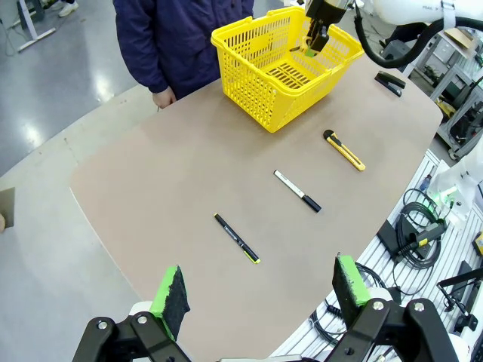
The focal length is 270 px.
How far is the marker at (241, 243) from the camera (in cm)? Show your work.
Actual size ≈ 13.2 cm
Endpoints: (215, 214), (258, 262)
Apparent size = √((258 - 215)² + (262 - 214)²) = 64 px
Distance from the camera = focal length × actual size / apparent size = 270 × 13.2 / 64 = 55.7 cm
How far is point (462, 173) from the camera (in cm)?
73.2
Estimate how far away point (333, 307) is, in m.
0.631
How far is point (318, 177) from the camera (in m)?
0.643
